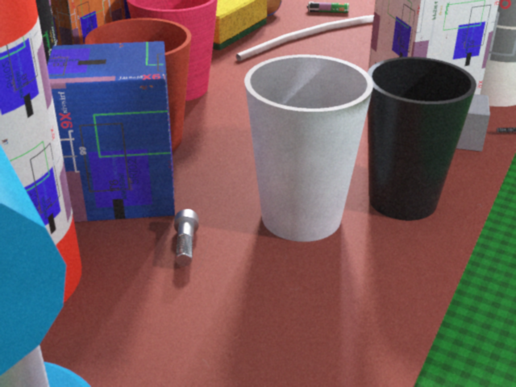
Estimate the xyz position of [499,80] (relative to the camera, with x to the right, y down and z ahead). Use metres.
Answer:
(0.198, -0.093, 0.585)

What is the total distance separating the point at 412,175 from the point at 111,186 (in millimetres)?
188

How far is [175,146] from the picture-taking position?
534 millimetres

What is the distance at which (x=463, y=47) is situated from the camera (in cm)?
55.4

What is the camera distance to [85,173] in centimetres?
44.1

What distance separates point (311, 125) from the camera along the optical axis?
15.26 inches

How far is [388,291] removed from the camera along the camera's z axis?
41.0 centimetres

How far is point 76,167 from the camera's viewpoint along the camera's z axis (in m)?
0.44

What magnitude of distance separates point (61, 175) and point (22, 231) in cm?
18.1

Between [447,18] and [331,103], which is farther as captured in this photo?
[447,18]

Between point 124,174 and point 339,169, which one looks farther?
point 124,174

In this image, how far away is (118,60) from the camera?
43.2cm

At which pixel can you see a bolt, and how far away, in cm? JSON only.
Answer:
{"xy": [185, 235], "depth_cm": 43.1}

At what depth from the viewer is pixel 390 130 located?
426 millimetres

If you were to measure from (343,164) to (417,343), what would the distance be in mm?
109

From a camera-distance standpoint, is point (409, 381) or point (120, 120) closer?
point (409, 381)

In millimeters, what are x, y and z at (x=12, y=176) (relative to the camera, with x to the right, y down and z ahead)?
(-76, -5, 220)

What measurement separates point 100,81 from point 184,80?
10.7 cm

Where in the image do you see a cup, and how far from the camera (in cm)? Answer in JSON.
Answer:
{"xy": [414, 132], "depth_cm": 42.0}
